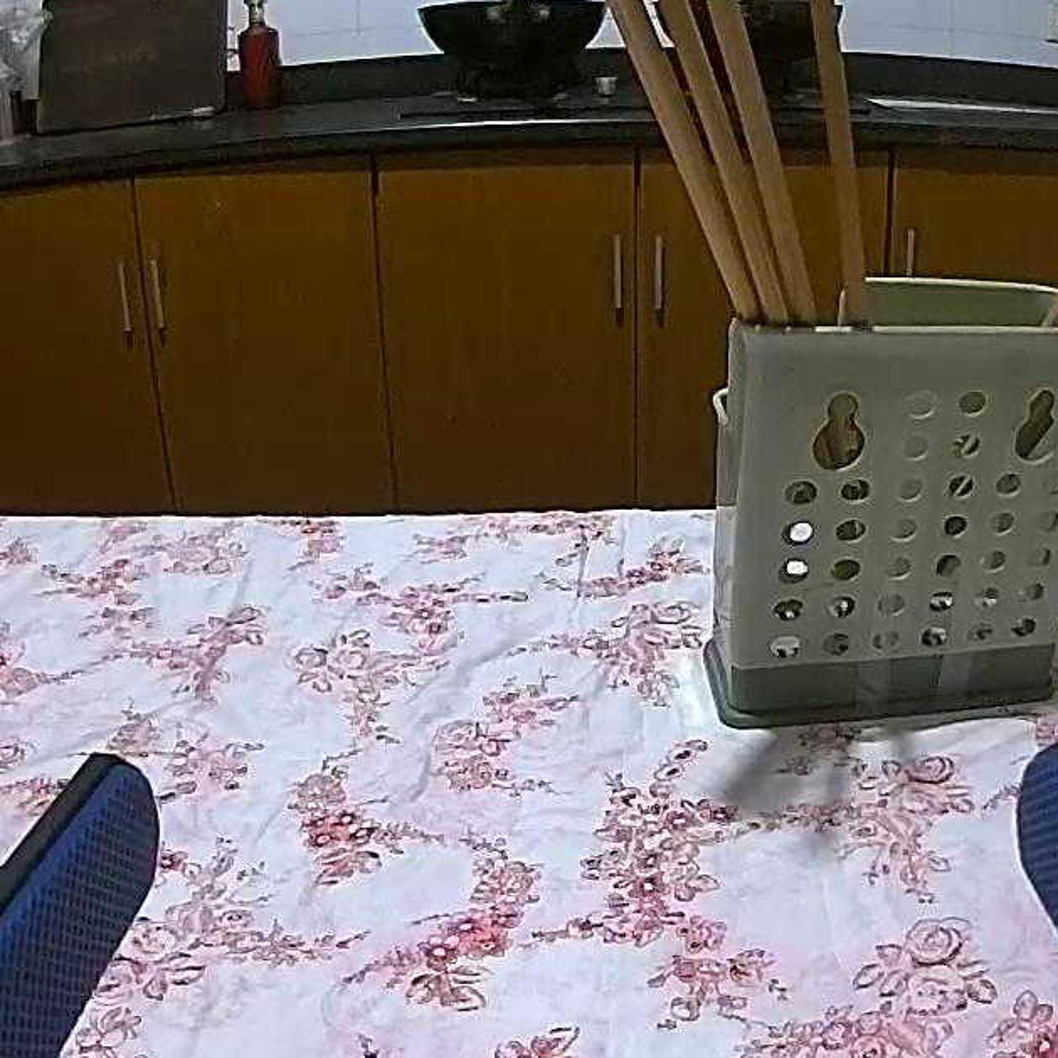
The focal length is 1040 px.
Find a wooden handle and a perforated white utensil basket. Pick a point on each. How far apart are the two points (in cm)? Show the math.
Wooden handle: pixel (737, 68), depth ≈ 24.4 cm
Perforated white utensil basket: pixel (895, 576), depth ≈ 34.1 cm
Difference across the image ≈ 15.2 cm
Depth difference = 34.1 − 24.4 = 9.7 cm
Straight-line distance = √(difference across the image² + depth difference²) = √(15.2² + 9.7²) = 18.0 cm
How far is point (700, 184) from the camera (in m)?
0.275
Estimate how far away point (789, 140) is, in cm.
145.0
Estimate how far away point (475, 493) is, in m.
1.649
